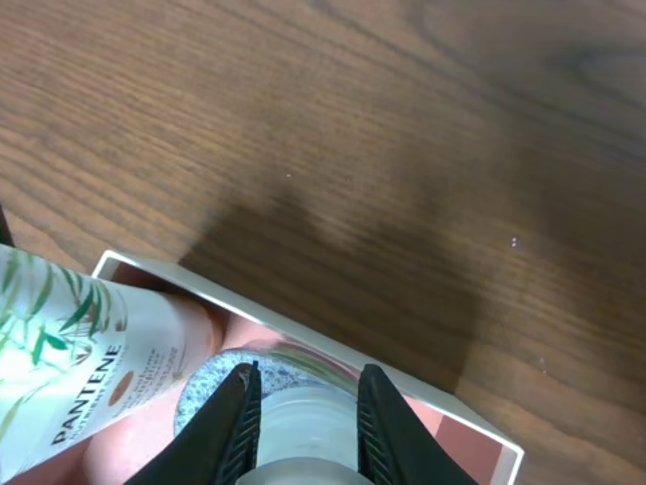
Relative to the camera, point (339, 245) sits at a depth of 27.5 cm.
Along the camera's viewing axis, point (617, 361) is 26.9 cm out.
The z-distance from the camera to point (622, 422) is 26.5 cm.
